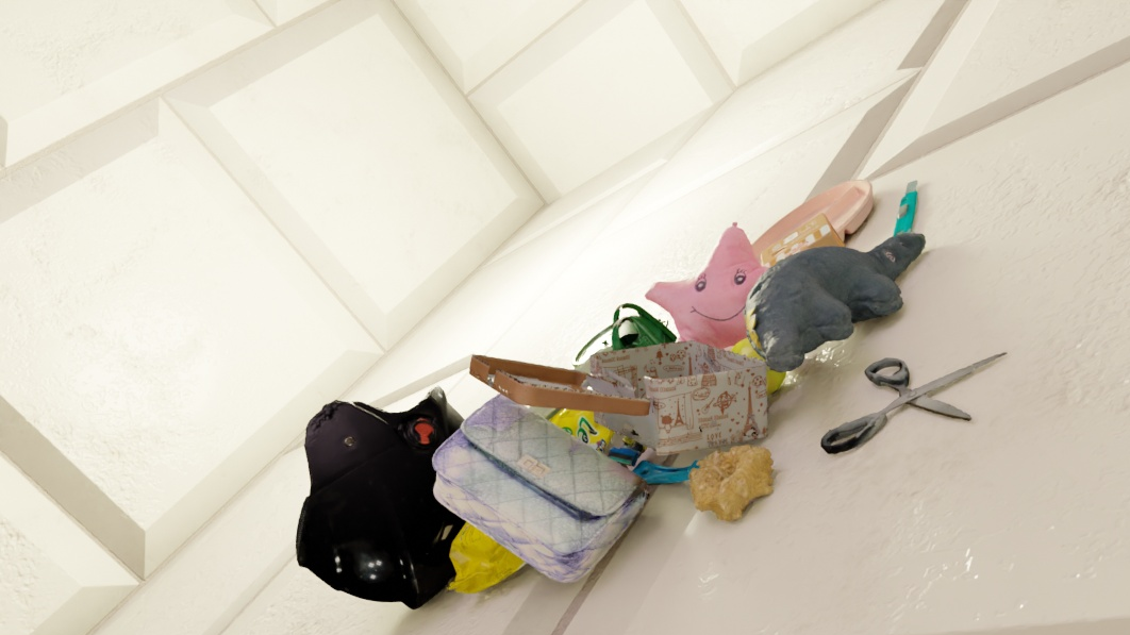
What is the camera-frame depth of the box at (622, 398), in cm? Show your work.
Opposite edges: (492, 388), (767, 369)
Real size parallel to the image plane ≈ 27.6 cm
Size in the image = √((767 − 492)² + (388 − 369)²) = 276 px
Focal length ≈ 980 px
Depth = focal length × real size ÷ size in the image = 980 × 27.6 ÷ 276 = 98.0 cm
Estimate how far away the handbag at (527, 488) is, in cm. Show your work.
Opposite edges: (455, 432), (616, 542)
Real size parallel to the image plane ≈ 19.6 cm
Size in the image = √((616 − 455)² + (542 − 432)²) = 195 px
Depth = focal length × real size ÷ size in the image = 980 × 19.6 ÷ 195 = 98.5 cm
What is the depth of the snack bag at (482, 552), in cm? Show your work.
Opposite edges: (591, 412), (457, 593)
Real size parallel to the image plane ≈ 25.6 cm
Size in the image = √((591 − 457)² + (593 − 412)²) = 225 px
Depth = focal length × real size ÷ size in the image = 980 × 25.6 ÷ 225 = 111.5 cm
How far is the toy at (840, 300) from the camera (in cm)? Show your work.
Opposite edges: (750, 336), (925, 237)
Real size parallel to the image plane ≈ 20.8 cm
Size in the image = √((925 − 750)² + (336 − 237)²) = 201 px
Depth = focal length × real size ÷ size in the image = 980 × 20.8 ÷ 201 = 101.4 cm
